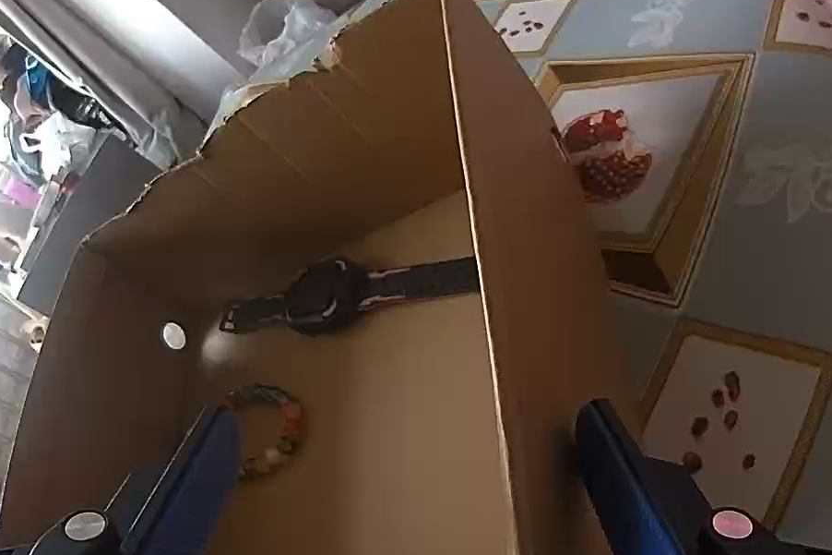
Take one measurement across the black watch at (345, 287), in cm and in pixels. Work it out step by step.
Physical span: about 3.7 cm
Opposite edges: (338, 259), (354, 322)
Span in pixels = sqrt((354 - 338)^2 + (322 - 259)^2) = 65 px
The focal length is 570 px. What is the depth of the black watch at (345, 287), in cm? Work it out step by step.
Distance from the camera = focal length * physical span / span in pixels = 570 * 3.7 / 65 = 32.4 cm
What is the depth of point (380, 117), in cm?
27.0
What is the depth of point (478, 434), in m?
0.227
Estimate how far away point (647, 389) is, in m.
0.194
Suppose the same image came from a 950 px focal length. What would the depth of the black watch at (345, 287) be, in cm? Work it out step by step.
Distance from the camera = focal length * physical span / span in pixels = 950 * 3.7 / 65 = 54.1 cm
